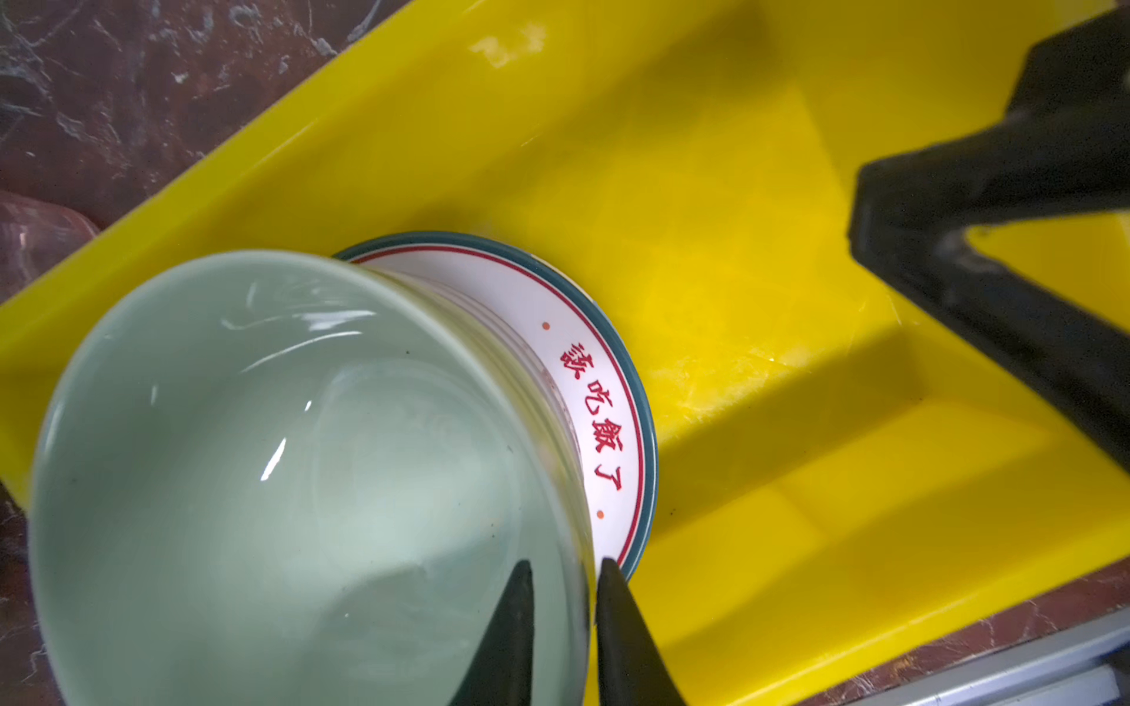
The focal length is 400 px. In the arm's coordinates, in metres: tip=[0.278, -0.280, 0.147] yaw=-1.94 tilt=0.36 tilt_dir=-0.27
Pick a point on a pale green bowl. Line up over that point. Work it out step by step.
Pale green bowl: at (275, 458)
Going straight down, the gripper lands at: (561, 581)
Offset right in the picture ≈ -0.098 m
Offset up in the picture ≈ 0.014 m
Picture right, in the arm's axes = (cos(yaw), sin(yaw)) = (cos(-1.94), sin(-1.94)) = (-0.361, -0.933)
Picture up, in the arm's axes = (-sin(yaw), cos(yaw)) = (0.933, -0.361)
Move = offset right · picture right + offset up · picture up = -0.098 · (-0.361, -0.933) + 0.014 · (0.933, -0.361) = (0.048, 0.086) m
New position = tip + move = (0.278, -0.280) + (0.048, 0.086) = (0.326, -0.194) m
Distance to move = √(0.048² + 0.086²) = 0.098 m
Lined up to begin with (within 0.02 m)? 0.098 ≥ 0.02, so no
